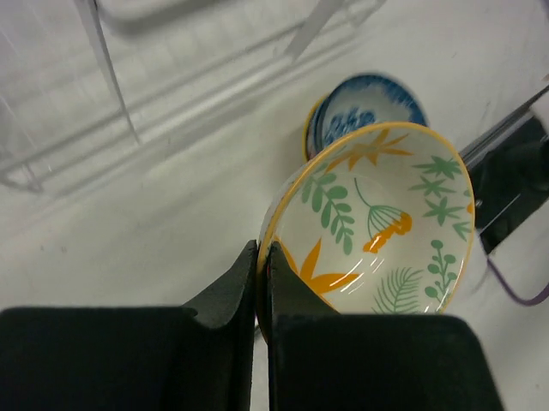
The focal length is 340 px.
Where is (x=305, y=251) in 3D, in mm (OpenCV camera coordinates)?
(14, 23, 182)

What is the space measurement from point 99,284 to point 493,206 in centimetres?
49.2

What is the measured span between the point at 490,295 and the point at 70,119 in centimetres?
54.0

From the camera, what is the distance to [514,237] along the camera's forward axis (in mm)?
474

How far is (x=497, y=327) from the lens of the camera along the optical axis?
453mm

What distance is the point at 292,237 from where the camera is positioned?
0.176m

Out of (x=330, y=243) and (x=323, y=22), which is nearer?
(x=330, y=243)

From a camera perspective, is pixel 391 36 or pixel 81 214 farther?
pixel 391 36

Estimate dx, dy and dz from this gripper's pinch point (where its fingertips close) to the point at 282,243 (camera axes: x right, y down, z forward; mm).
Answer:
(9, -6, 25)

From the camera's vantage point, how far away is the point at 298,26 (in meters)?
0.382

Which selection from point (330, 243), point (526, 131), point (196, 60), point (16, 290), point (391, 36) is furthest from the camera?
point (526, 131)

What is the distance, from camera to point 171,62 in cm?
33.2

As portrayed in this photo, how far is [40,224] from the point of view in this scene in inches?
11.32

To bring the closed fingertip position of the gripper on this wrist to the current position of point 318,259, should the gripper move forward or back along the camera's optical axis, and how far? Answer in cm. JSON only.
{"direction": "forward", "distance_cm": 3.9}

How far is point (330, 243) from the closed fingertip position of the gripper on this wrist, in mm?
54

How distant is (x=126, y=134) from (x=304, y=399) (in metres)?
0.333

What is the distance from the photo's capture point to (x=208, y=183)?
0.337m

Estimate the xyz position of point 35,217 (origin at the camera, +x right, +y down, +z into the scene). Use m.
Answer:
(-0.212, 0.008, 0.287)

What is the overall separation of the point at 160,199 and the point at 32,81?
5.92 inches

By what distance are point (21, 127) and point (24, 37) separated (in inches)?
3.16

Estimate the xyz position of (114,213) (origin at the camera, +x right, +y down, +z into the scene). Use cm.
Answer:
(-15.3, 0.5, 30.7)

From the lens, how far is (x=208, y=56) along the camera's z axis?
345 millimetres

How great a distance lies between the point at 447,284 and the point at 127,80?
32.0 cm

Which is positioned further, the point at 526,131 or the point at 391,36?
the point at 526,131

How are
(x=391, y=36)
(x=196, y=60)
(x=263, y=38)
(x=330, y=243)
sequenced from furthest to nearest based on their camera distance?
(x=391, y=36) → (x=263, y=38) → (x=196, y=60) → (x=330, y=243)

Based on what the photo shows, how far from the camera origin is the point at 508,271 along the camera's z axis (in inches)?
18.36

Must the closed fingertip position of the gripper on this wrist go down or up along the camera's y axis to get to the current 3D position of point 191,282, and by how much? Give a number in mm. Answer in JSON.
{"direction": "down", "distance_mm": 48}
